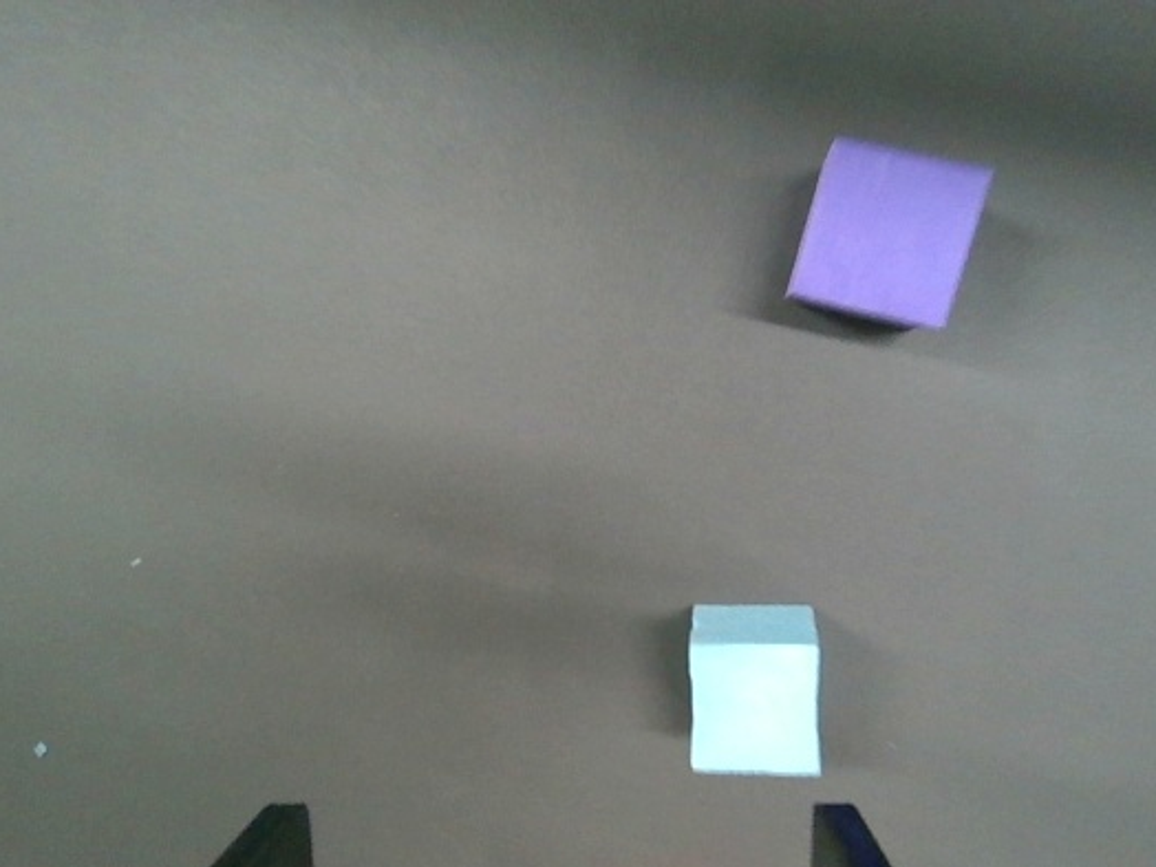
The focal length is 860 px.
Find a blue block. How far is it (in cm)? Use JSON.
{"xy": [755, 656], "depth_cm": 38.4}
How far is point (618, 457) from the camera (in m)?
0.43
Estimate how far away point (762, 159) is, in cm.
39.1
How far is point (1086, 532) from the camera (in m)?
0.40
